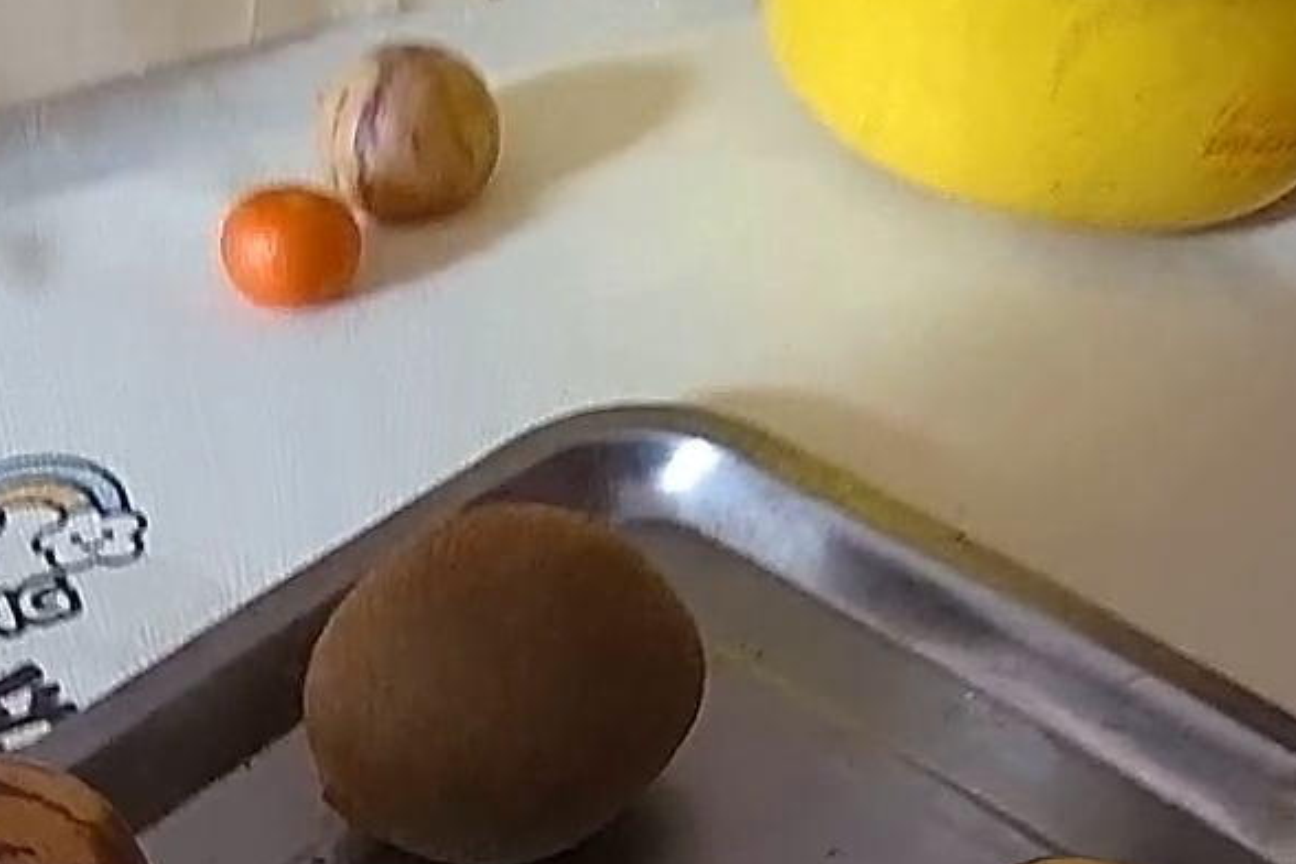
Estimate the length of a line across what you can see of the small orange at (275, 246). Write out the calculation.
Real span ≈ 3.5 cm
Edges: (221, 246), (362, 246)
Span in the image = 362 − 221 = 141 px
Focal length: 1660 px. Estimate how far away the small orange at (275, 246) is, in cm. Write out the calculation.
Depth = focal length × real span ÷ span in the image = 1660 × 3.5 ÷ 141 = 41.2 cm
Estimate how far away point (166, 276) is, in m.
0.422
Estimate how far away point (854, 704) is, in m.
0.301
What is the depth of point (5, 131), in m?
0.438
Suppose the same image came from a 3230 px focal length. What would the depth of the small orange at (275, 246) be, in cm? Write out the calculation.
Depth = focal length × real span ÷ span in the image = 3230 × 3.5 ÷ 141 = 80.2 cm
